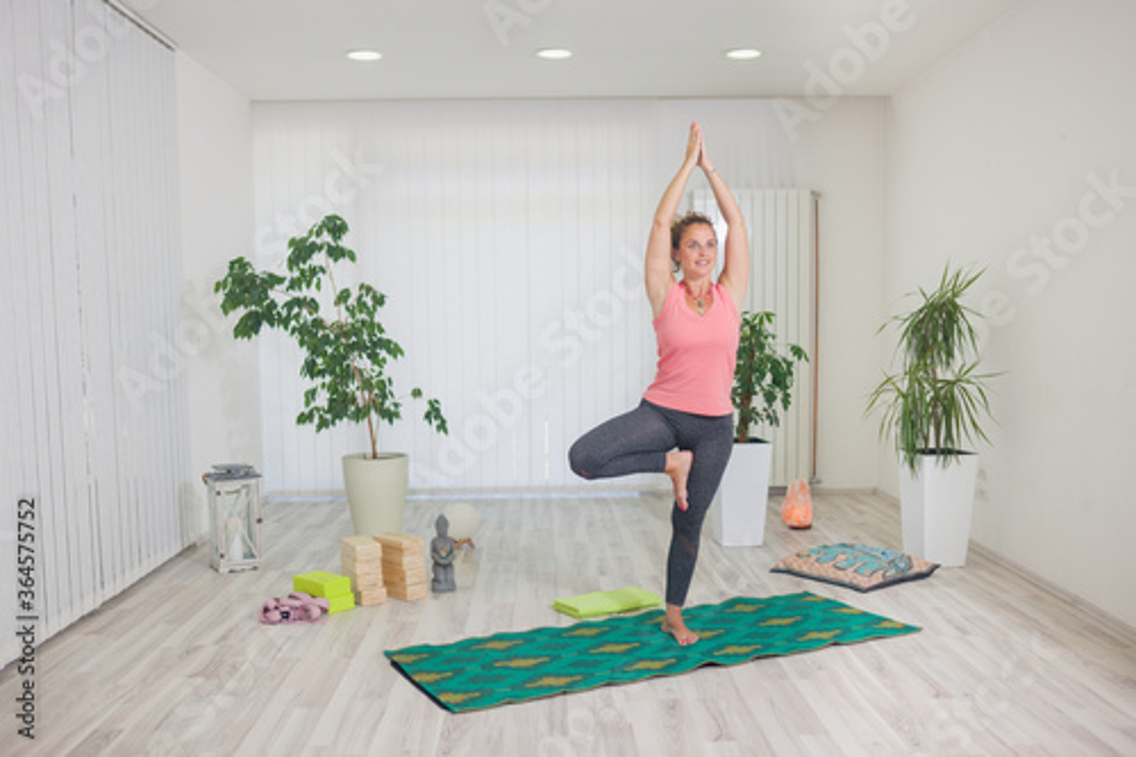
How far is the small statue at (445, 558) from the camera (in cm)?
432.4
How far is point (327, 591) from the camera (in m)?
4.152
